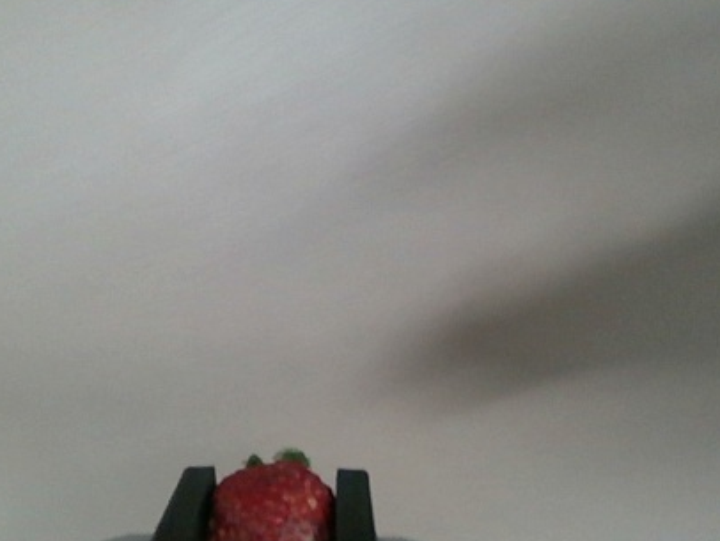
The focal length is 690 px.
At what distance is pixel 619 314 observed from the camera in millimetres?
227

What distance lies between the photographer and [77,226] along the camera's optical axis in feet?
0.833

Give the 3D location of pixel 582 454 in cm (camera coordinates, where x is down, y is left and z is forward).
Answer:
(6.4, -7.7, 24.4)

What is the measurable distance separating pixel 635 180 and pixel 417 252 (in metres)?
0.071

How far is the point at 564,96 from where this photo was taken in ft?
0.688

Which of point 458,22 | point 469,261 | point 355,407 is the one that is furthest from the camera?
point 355,407

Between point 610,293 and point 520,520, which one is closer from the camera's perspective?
point 610,293

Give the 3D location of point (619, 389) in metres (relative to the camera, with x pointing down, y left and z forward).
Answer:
(0.040, -0.087, 0.234)

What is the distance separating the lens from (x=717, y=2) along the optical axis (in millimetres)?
195

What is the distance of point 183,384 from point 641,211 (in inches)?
6.90

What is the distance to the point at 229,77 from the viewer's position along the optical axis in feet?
0.743

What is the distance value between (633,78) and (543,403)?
0.361ft

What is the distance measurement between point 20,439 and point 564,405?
22.5cm

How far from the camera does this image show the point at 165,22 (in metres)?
0.225

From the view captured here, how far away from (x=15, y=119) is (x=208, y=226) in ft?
0.273

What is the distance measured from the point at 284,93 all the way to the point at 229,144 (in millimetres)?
27

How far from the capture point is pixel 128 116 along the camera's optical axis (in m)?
0.237

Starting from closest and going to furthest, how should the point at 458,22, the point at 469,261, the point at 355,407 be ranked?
the point at 458,22
the point at 469,261
the point at 355,407

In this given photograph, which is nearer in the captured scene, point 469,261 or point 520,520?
point 469,261

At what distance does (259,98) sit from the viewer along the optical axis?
0.744 ft

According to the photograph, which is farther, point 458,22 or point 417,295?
point 417,295

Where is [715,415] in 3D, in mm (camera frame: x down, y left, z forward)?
(48, -117, 231)

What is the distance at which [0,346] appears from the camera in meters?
0.278
